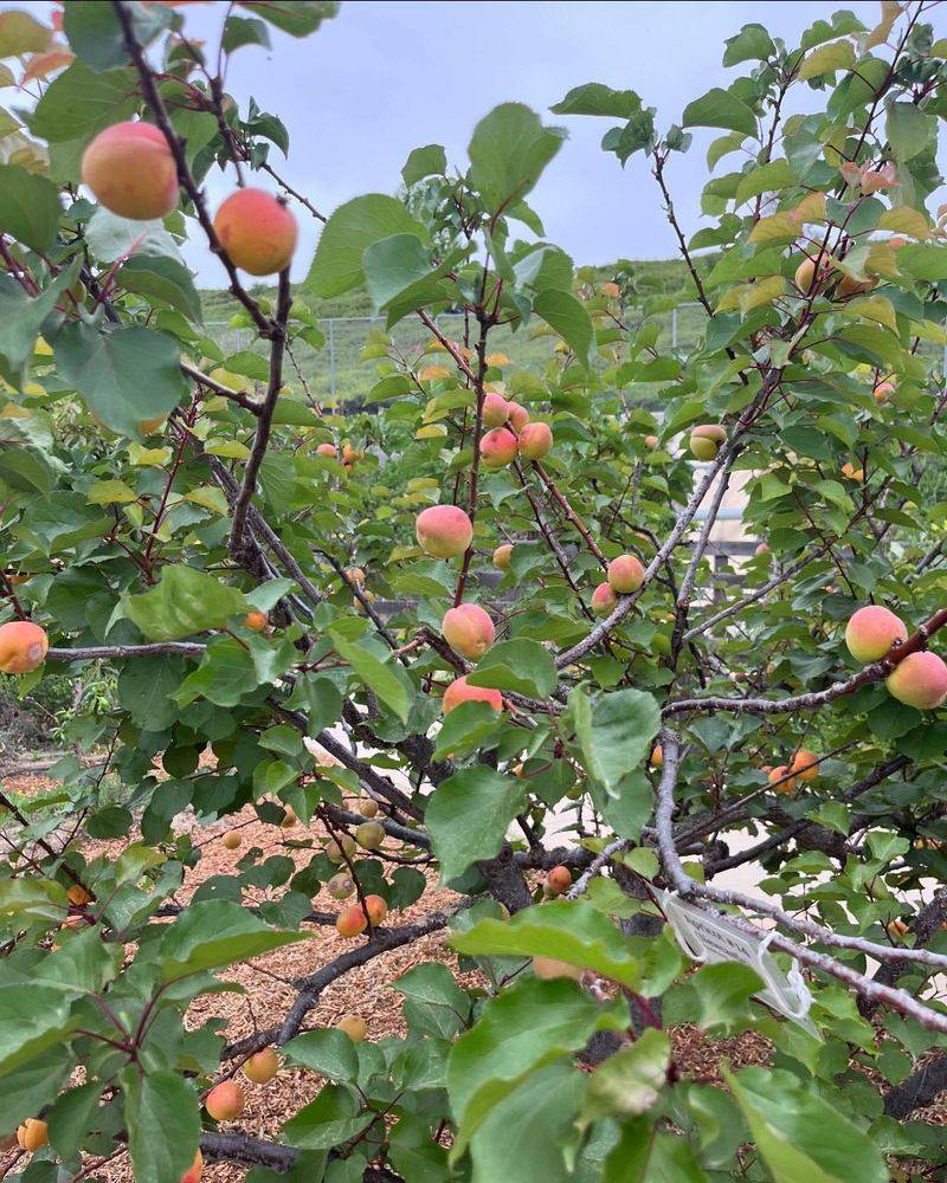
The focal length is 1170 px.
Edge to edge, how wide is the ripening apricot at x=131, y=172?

40 mm.

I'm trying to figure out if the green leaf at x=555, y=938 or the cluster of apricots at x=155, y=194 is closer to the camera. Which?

The green leaf.

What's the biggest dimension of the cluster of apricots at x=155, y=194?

102 mm.

